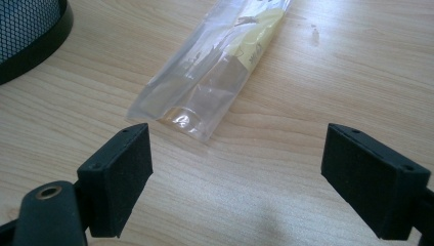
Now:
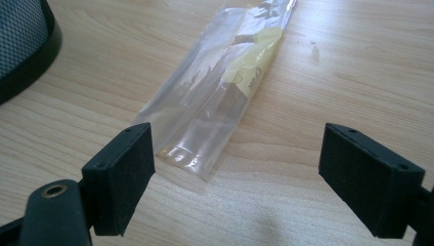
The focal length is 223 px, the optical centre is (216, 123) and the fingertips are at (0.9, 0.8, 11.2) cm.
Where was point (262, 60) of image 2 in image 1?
[263, 38]
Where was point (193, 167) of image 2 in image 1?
[196, 133]
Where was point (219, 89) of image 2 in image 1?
[221, 60]
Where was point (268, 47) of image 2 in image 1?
[269, 26]
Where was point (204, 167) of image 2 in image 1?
[206, 133]
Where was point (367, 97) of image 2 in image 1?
[363, 76]
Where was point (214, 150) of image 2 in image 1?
[215, 118]
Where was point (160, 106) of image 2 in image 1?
[166, 78]
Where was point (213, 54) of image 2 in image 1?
[217, 34]
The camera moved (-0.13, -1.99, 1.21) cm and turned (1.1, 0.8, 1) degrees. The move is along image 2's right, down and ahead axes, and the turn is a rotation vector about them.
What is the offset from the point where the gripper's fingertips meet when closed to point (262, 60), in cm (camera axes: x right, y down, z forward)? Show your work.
Same point in image 1: (263, 38)
Lens distortion: small
Without the rotation = (263, 38) rotated by (-1.1, -0.8, -1) degrees = (258, 42)
Disparity in y = 42 - 60 = -18 px
Pixels from centre = 42 - 123 = -81 px
Depth = (focal length * move down - pixels from centre * move ahead) / disparity = (223 * (-1.99) - (-81) * 1.21) / (-18) = (-443.77 - (-98.01)) / (-18) = -345.76 / (-18) = 19.2 cm
Right of the camera = (x - centre x) * depth / focal length = (262 - 216) * 19.2 / 223 = 4.0 cm
Down from the camera = (y - centre y) * depth / focal length = (60 - 123) * 19.2 / 223 = -5.4 cm
Offset = (right, down, depth) - fingertips = (4.0, -5.4, 19.2) - (0.9, 0.8, 11.2) = (3.1, -6.2, 8.0) cm
Between the fingers? no
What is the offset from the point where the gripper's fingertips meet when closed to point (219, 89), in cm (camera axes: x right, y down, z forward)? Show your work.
Same point in image 1: (221, 60)
Lens distortion: small
Without the rotation = (221, 60) rotated by (-1.1, -0.8, -1) degrees = (217, 65)
Disparity in y = 65 - 89 = -24 px
Pixels from centre = 65 - 123 = -58 px
Depth = (focal length * move down - pixels from centre * move ahead) / disparity = (223 * (-1.99) - (-58) * 1.21) / (-24) = (-443.77 - (-70.18)) / (-24) = -373.59 / (-24) = 15.6 cm
Right of the camera = (x - centre x) * depth / focal length = (219 - 216) * 15.6 / 223 = 0.2 cm
Down from the camera = (y - centre y) * depth / focal length = (89 - 123) * 15.6 / 223 = -2.4 cm
Offset = (right, down, depth) - fingertips = (0.2, -2.4, 15.6) - (0.9, 0.8, 11.2) = (-0.7, -3.2, 4.4) cm
Between the fingers? no
